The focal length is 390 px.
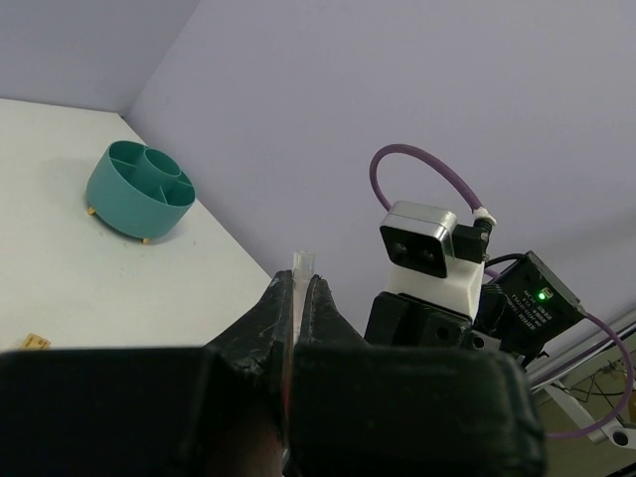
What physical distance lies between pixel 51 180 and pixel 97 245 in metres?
0.131

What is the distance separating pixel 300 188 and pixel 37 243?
47.1 cm

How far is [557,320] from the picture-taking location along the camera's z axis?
25.6 cm

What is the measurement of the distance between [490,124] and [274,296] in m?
0.691

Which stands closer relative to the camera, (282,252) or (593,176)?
(593,176)

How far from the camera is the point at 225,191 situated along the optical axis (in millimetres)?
862

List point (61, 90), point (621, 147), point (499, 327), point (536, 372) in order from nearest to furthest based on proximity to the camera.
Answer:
1. point (499, 327)
2. point (621, 147)
3. point (61, 90)
4. point (536, 372)

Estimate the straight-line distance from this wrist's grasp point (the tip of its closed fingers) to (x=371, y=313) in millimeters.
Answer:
107

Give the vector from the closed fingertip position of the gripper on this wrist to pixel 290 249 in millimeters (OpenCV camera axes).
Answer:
(-53, 0, 698)

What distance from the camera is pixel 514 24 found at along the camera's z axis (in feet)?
2.117

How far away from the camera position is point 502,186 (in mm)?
705

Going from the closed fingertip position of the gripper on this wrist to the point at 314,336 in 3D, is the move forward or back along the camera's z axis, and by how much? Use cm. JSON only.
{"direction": "back", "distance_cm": 6.2}

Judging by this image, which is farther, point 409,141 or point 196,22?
point 196,22

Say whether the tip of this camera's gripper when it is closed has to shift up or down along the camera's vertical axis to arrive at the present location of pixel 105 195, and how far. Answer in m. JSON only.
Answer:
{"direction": "up", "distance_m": 0.084}

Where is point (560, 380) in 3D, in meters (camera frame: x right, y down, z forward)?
(0.488, 0.277, 0.776)

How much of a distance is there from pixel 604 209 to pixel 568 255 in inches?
3.83

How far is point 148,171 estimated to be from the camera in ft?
1.897

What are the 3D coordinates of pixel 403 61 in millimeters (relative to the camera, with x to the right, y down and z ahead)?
(156, -330, 707)

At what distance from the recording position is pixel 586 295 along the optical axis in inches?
27.60

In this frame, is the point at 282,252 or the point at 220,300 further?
the point at 282,252

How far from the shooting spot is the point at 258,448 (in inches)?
2.64

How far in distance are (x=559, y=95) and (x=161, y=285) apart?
0.717 metres

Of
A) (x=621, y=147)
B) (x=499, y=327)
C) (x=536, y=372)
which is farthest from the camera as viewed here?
(x=536, y=372)

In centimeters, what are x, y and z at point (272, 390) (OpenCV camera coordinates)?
(-0.8, 2.7, 7.0)

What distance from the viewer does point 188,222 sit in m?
0.761

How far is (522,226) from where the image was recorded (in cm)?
71.0

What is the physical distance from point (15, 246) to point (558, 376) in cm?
90.5
